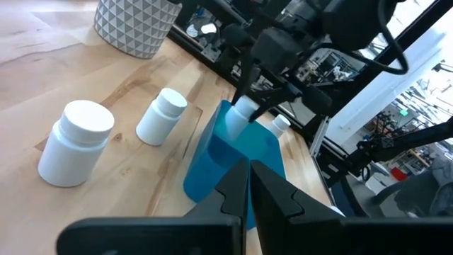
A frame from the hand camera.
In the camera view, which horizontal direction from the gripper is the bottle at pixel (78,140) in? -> left
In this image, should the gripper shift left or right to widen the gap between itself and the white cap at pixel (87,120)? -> right
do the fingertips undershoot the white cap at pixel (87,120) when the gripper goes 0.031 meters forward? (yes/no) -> yes
